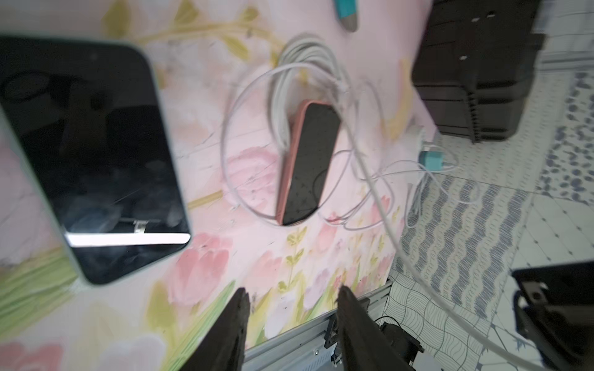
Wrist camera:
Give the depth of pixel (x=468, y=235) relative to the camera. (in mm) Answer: 643 millimeters.
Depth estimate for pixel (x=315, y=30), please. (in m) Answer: 0.245 meters.
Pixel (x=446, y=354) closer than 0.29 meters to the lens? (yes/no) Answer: No.
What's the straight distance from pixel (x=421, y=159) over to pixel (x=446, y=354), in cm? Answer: 57.0 centimeters.
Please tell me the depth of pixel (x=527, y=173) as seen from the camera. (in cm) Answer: 58.2 centimeters.
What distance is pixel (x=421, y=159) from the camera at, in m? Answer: 0.521 meters.
